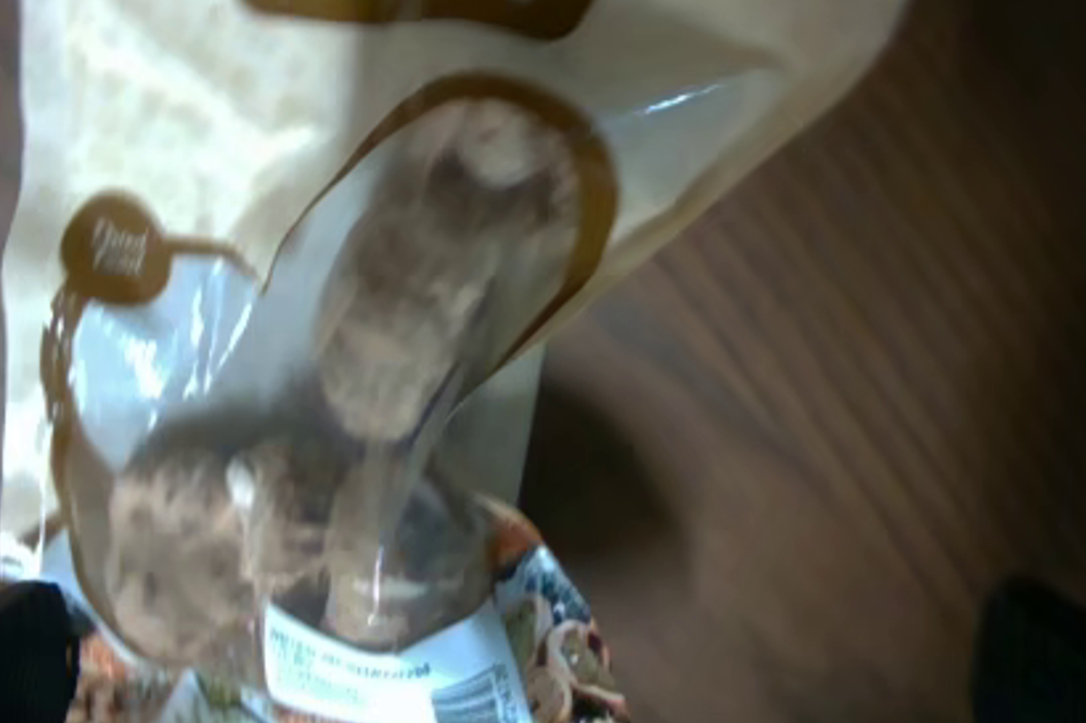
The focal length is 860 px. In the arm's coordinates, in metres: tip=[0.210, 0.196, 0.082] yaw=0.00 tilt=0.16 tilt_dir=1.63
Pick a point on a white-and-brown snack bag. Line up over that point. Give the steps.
White-and-brown snack bag: at (414, 72)
Spot straight below the gripper: (467, 430)
Error right in the image ≈ -0.010 m
Error up in the image ≈ 0.059 m
Image right, in the arm's axes = (cos(yaw), sin(yaw)) = (cos(0.00), sin(0.00)) = (1.000, 0.000)
Image up, in the arm's axes = (-sin(yaw), cos(yaw)) = (0.000, 1.000)
Move = error right * image right + error up * image up = -0.010 * (1.000, 0.000) + 0.059 * (0.000, 1.000) = (-0.010, 0.059) m
New position = tip + move = (0.210, 0.196) + (-0.010, 0.059) = (0.200, 0.255) m
Distance to move = sqrt((-0.010)^2 + 0.059^2) = 0.060 m
Lined up to begin with (within 0.02 m)? 0.060 >= 0.02, so no
